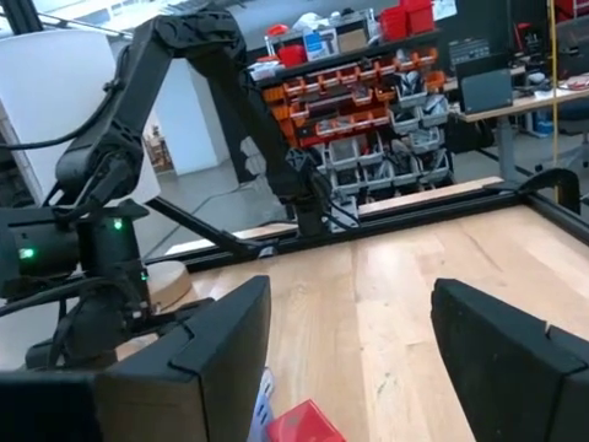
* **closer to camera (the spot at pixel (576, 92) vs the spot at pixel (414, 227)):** the spot at pixel (414, 227)
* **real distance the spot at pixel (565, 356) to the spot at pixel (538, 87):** 109.9 inches
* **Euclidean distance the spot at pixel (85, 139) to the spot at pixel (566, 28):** 147.8 inches
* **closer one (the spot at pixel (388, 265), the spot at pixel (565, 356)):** the spot at pixel (565, 356)
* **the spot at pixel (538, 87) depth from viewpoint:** 91.1 inches
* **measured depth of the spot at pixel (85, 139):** 16.2 inches
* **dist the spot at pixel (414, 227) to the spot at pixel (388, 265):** 5.5 inches
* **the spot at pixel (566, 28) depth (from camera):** 117.6 inches
